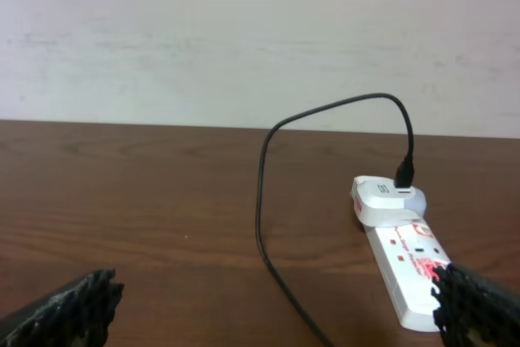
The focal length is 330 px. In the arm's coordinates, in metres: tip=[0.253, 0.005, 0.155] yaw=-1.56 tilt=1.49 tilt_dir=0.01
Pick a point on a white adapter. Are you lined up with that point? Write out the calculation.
White adapter: pixel (388, 206)
Spot straight below the gripper: below the picture
Gap right in the picture ≈ 0.123 m
Gap up in the picture ≈ 0.213 m
Picture right, in the arm's axes = (cos(yaw), sin(yaw)) = (cos(-1.56), sin(-1.56)) = (0.011, -1.000)
Picture up, in the arm's axes = (-sin(yaw), cos(yaw)) = (1.000, 0.011)
Move = gap right × picture right + gap up × picture up = 0.123 × (0.011, -1.000) + 0.213 × (1.000, 0.011) = (0.214, -0.121) m
Goal = tip + move = (0.253, 0.005) + (0.214, -0.121) = (0.467, -0.116) m
Length of the move = √(0.214² + (-0.121)²) = 0.246 m
Lined up (within 0.02 m)? 0.246 ≥ 0.02, so no
